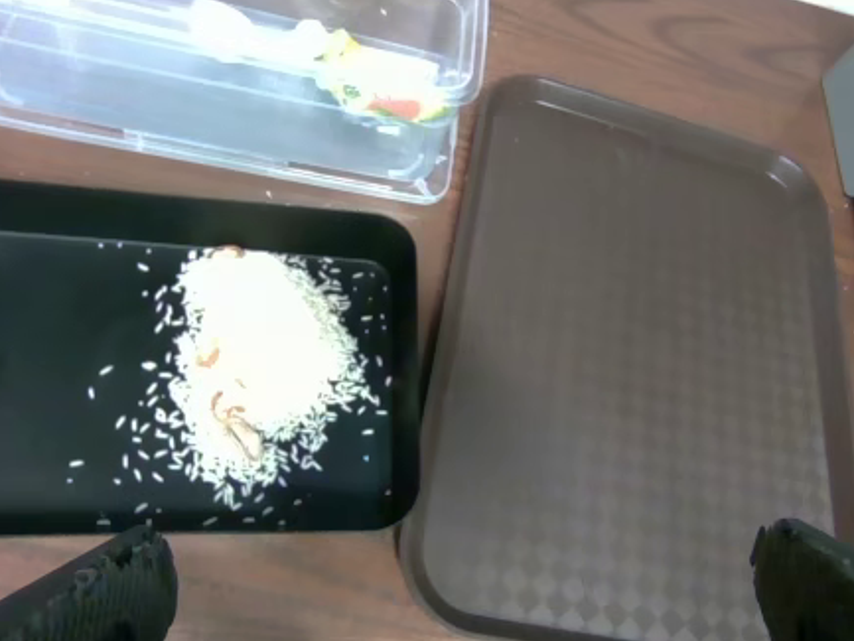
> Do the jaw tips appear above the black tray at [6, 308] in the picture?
no
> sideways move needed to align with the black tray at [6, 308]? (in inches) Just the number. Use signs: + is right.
-9.9
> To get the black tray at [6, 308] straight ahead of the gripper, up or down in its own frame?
down
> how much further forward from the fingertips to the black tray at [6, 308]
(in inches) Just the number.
9.8
